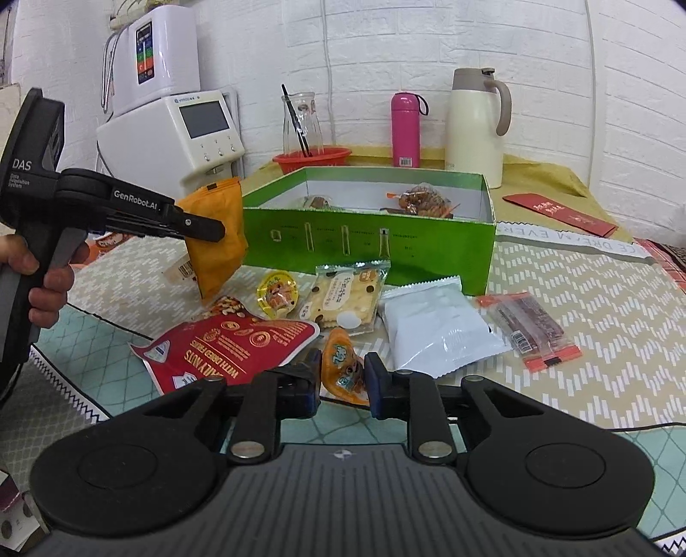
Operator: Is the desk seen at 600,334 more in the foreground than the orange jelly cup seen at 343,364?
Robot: No
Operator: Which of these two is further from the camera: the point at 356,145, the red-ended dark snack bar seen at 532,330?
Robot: point at 356,145
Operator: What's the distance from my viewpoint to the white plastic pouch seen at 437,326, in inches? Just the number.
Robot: 7.9
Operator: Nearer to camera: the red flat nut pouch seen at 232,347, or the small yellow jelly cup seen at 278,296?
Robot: red flat nut pouch
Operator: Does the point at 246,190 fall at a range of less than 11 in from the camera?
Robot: No
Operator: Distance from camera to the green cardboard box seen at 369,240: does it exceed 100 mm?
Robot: Yes
